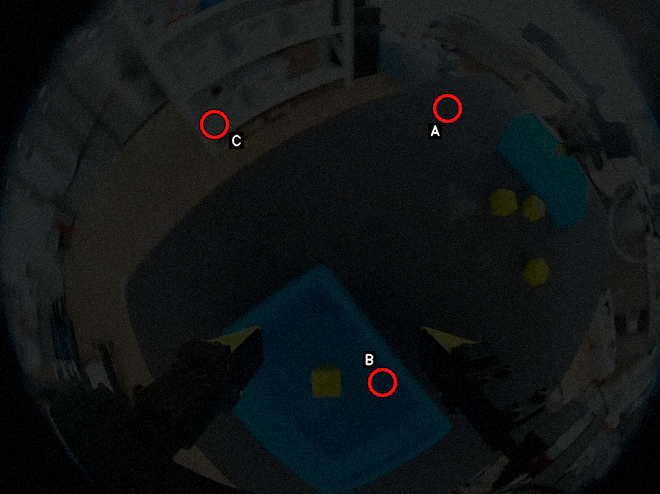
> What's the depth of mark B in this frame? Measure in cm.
22.7 centimeters
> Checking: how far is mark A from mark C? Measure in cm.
129.5 centimeters
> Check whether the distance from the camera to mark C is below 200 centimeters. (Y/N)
Y
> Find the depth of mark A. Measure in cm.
34.1 centimeters
